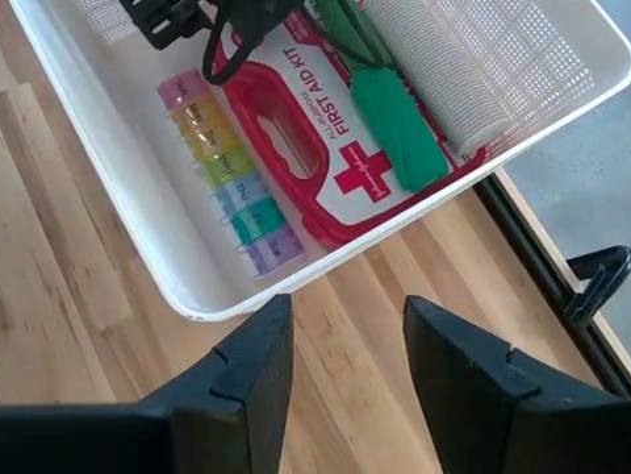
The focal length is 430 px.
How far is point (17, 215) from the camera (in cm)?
42.0
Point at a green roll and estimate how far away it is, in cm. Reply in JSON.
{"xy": [392, 120], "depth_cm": 35.9}
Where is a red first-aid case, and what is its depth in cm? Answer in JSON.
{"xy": [306, 125], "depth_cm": 37.7}
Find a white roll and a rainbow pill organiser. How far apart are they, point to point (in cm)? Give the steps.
White roll: at (444, 66), depth ~ 35.5 cm
Rainbow pill organiser: at (230, 178), depth ~ 42.4 cm
Gap in the image plane ~ 20.9 cm
Depth gap = 42.4 - 35.5 = 6.9 cm
Total distance = sqrt(gap in the image plane**2 + depth gap**2) = sqrt(20.9**2 + 6.9**2) = 22.0 cm
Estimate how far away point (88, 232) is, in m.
0.42
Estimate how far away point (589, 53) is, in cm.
27.8
